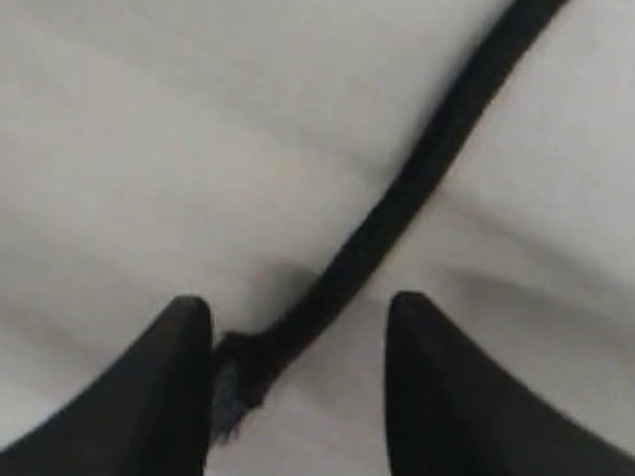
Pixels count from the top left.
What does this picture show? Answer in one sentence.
It shows a blurry close-up of a black cord-like object on a pale surface, with two dark gripper fingers near its lower end.

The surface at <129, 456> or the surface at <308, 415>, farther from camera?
The surface at <308, 415>, I'd say.

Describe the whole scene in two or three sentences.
A black, cord-like strip runs diagonally from the top right towards the lower left, ending in a frayed-looking tip. It lies on a pale, softly shaded surface that looks like wrinkled cloth. Two dark, blurry gripper fingers reach in from the bottom of the view, on either side of the tip.

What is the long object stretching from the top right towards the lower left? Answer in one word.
Cord

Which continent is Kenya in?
Kenya is in Africa.

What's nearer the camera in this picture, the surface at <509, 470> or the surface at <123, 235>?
Should be the surface at <509, 470>.

